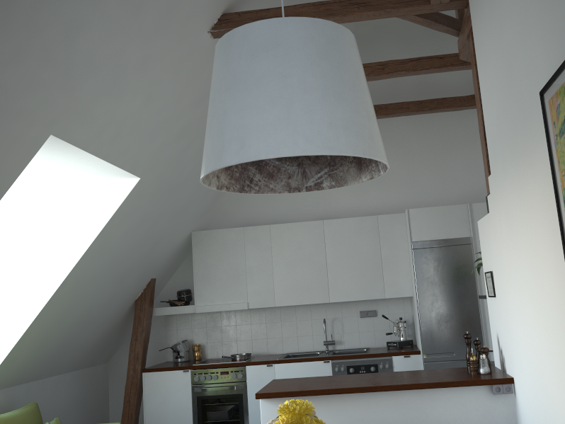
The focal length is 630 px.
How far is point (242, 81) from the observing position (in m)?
2.11

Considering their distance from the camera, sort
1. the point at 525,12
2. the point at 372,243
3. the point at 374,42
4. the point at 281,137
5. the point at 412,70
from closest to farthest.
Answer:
1. the point at 281,137
2. the point at 525,12
3. the point at 412,70
4. the point at 372,243
5. the point at 374,42

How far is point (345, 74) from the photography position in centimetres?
214

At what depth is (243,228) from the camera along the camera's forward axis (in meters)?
7.07

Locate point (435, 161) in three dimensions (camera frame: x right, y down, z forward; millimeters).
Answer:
(1794, -599, 7302)

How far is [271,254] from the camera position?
22.9ft

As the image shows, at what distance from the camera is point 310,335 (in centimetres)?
726

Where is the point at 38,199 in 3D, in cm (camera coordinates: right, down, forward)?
(-203, -10, 531)

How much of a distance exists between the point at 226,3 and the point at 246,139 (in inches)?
113

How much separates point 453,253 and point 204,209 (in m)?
2.75

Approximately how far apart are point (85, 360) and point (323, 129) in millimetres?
5624

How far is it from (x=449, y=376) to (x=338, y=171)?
228 cm

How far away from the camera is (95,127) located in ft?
13.6

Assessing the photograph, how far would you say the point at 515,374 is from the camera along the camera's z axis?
3.93m

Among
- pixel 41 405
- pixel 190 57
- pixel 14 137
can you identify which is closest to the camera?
pixel 14 137

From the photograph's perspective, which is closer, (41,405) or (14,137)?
(14,137)

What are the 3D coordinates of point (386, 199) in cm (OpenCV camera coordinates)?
(123, -14, 733)

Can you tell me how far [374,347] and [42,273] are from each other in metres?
3.69

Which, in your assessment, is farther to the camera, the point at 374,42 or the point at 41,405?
the point at 374,42

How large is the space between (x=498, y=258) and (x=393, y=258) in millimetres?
2675

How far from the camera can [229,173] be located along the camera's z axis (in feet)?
8.32

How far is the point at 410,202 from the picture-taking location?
287 inches

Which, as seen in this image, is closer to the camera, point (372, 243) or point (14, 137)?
point (14, 137)
